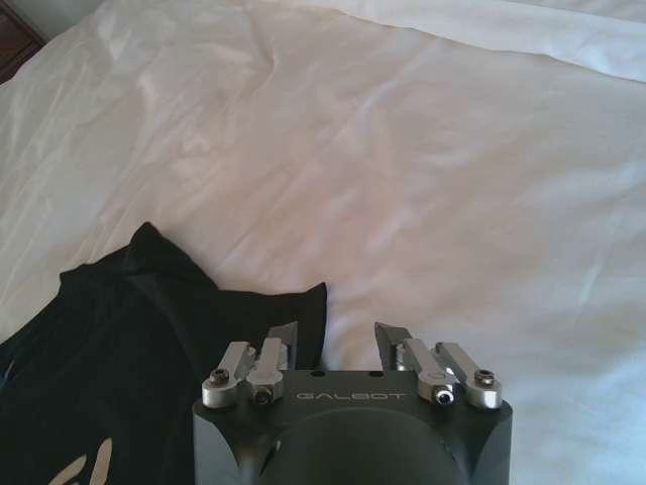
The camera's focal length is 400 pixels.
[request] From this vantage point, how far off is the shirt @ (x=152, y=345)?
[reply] 319 mm
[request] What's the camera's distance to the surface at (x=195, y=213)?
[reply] 394 mm
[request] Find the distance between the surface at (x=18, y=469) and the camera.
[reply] 295 mm
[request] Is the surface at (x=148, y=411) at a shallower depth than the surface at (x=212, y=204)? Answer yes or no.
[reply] yes
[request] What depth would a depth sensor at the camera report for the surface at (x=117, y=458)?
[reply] 274 mm
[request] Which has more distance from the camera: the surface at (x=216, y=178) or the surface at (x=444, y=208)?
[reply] the surface at (x=216, y=178)
